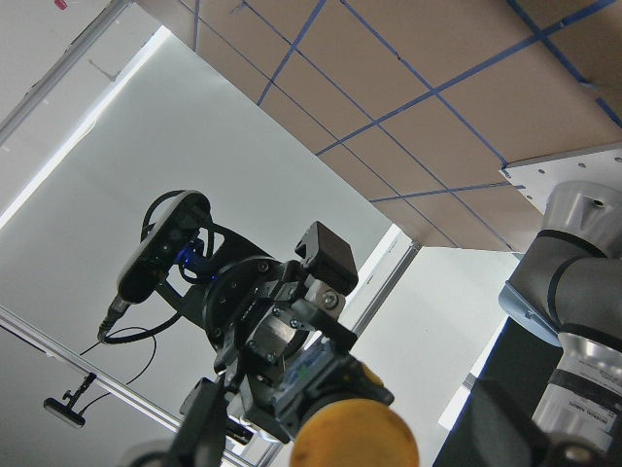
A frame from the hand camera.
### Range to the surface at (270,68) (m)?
1.092m

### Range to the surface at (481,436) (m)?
0.122m

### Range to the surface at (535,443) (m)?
0.105m

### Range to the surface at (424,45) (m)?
0.683m

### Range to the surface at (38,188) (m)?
2.191m

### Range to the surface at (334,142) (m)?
1.227m

